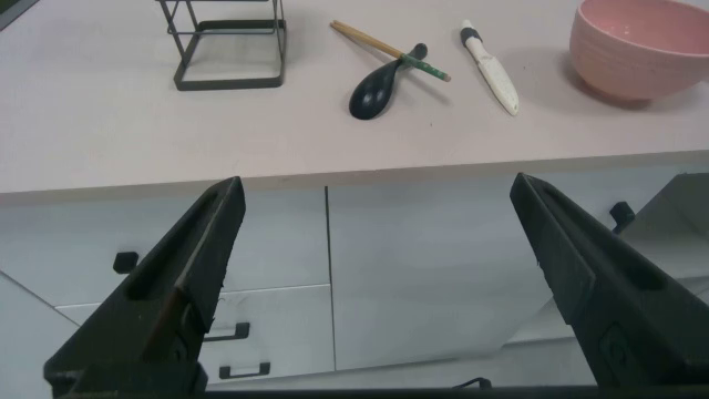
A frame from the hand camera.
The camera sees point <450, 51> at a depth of 46.4 cm.
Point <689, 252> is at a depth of 74.0 cm.
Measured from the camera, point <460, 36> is 48.5 cm away.
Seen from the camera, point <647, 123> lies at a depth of 37.9 cm.
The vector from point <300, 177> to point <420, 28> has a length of 32.9 cm.
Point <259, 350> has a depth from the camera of 70.1 cm.
